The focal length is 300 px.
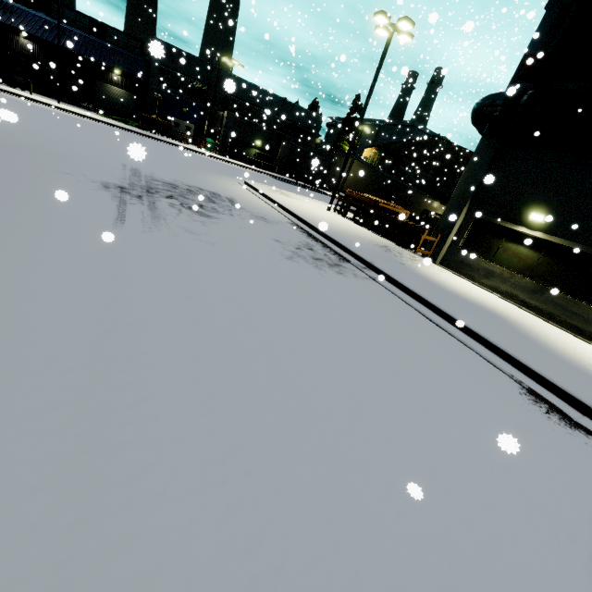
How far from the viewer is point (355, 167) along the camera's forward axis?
24.0m

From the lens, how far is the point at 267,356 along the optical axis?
373 centimetres

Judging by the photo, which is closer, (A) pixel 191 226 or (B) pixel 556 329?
(A) pixel 191 226

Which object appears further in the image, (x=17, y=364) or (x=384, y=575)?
(x=17, y=364)

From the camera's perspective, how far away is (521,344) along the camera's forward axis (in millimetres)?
6660

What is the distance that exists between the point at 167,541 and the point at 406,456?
88.4 inches

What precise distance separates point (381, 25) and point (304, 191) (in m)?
18.6

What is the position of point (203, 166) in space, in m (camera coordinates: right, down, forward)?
(-6.78, -9.50, 21.80)

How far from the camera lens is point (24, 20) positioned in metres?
33.0

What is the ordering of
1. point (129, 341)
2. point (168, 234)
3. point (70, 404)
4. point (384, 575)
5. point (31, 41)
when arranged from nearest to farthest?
point (384, 575)
point (70, 404)
point (129, 341)
point (168, 234)
point (31, 41)

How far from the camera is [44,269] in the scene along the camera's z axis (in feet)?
12.8

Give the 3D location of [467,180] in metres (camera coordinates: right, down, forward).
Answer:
(7.63, -5.12, 13.16)

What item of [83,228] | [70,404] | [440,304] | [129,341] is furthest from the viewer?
[440,304]

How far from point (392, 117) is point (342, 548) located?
82.4 meters

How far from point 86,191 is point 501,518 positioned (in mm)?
9791

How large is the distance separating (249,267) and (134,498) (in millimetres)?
4791

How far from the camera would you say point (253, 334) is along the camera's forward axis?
408 cm

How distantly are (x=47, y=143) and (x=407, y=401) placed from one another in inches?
596

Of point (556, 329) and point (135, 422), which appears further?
point (556, 329)

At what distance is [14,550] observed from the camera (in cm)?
155

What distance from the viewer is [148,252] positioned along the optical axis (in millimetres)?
5367

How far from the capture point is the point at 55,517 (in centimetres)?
172

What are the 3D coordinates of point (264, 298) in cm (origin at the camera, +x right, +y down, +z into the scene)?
(-56, 4, 520)
